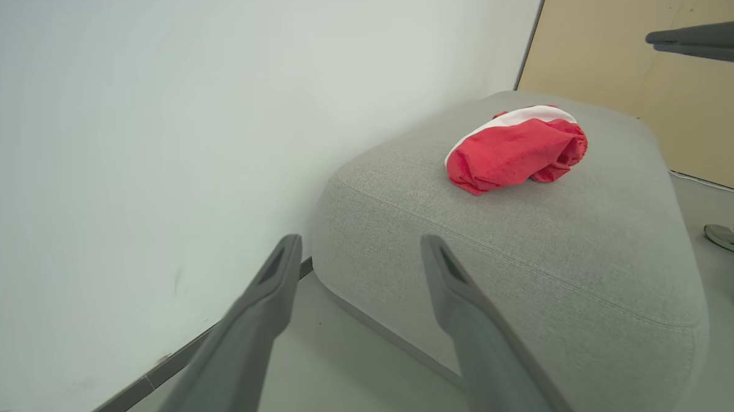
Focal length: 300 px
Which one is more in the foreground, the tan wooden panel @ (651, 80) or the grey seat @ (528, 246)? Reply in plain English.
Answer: The nearer one is the grey seat.
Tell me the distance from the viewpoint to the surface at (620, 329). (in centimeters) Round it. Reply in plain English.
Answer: 31 cm or so.
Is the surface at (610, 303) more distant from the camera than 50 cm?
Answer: no
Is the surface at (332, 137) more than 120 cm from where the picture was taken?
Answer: no
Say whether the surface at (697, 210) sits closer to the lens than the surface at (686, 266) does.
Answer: no
